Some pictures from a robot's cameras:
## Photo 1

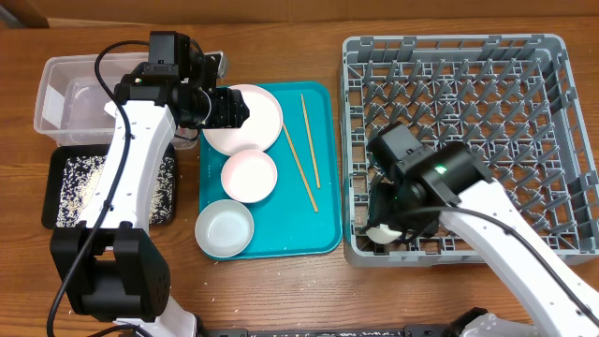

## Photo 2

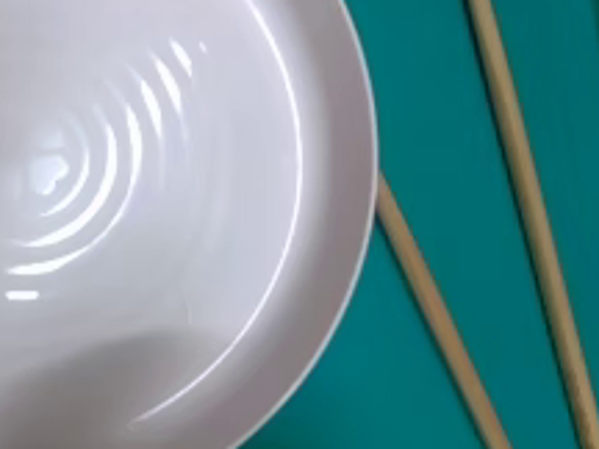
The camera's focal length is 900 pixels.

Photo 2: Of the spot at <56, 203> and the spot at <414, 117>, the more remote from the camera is the spot at <414, 117>.
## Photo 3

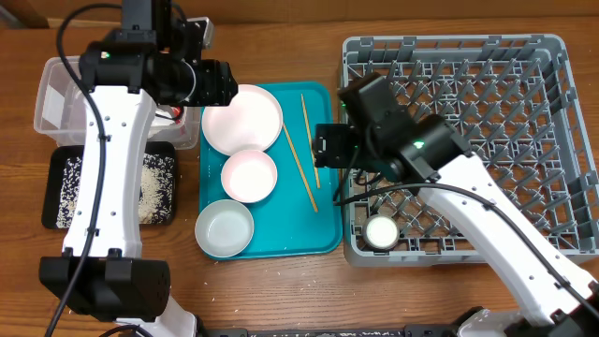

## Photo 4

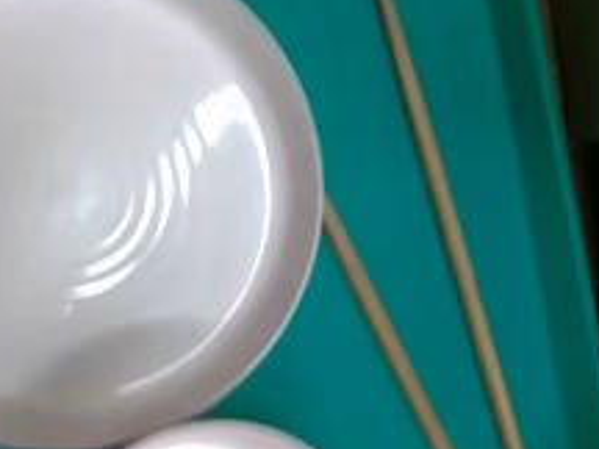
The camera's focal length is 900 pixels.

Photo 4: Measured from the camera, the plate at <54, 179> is 33.3cm away.
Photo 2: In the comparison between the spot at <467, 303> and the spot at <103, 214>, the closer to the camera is the spot at <103, 214>.
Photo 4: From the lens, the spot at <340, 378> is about 36.6cm away.
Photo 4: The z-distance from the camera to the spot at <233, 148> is 35.2cm.
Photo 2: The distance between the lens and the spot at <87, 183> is 24.1cm.
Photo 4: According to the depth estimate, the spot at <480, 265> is 38.8cm from the camera.
